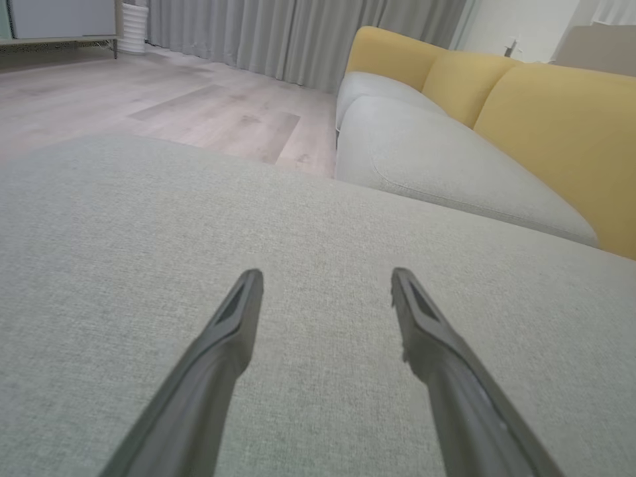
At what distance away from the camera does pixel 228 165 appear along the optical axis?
414mm

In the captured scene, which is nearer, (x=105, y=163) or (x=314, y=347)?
(x=314, y=347)

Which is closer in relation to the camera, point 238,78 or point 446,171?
point 446,171

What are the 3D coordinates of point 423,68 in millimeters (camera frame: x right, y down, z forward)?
(821, -1330, 2540)

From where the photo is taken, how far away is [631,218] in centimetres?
66.7

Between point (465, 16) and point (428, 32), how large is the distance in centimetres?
35.2

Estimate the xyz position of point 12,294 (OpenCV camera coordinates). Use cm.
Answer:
(-18.2, 3.3, 18.7)

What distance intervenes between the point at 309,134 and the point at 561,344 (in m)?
1.906

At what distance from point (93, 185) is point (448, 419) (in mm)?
346

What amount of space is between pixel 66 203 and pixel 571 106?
4.074ft

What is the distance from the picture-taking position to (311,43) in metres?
3.319

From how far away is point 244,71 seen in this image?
11.197ft

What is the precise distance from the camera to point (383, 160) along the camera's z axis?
71.2 centimetres

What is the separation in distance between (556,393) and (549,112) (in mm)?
1142

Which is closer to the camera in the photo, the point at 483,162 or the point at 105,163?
the point at 105,163

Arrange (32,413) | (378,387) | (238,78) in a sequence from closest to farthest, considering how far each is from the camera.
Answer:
1. (32,413)
2. (378,387)
3. (238,78)

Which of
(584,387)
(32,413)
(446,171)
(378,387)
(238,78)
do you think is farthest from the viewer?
(238,78)

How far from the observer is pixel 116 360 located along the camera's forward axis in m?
0.169

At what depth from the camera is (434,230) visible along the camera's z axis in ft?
1.215

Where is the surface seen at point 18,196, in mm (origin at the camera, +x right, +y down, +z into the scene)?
(-252, -36, 270)

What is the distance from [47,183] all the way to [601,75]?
4.368 feet

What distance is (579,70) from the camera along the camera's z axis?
3.379 feet

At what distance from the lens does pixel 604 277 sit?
0.378 meters
